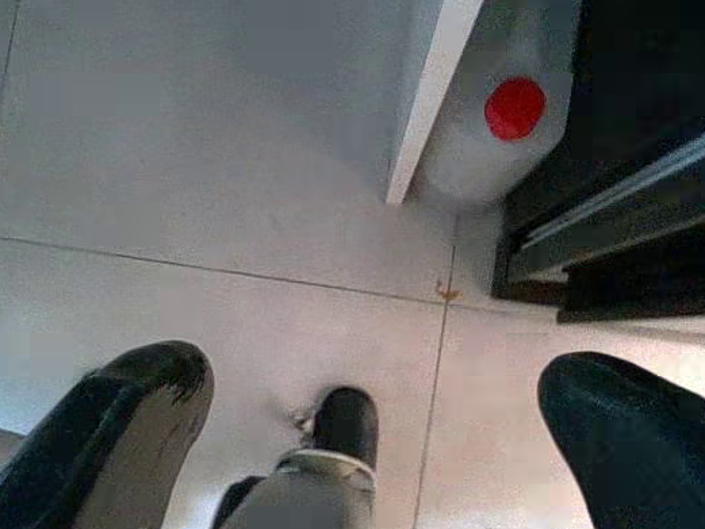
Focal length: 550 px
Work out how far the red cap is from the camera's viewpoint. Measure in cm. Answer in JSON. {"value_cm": 42.3}
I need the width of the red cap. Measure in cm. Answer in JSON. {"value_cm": 4.2}
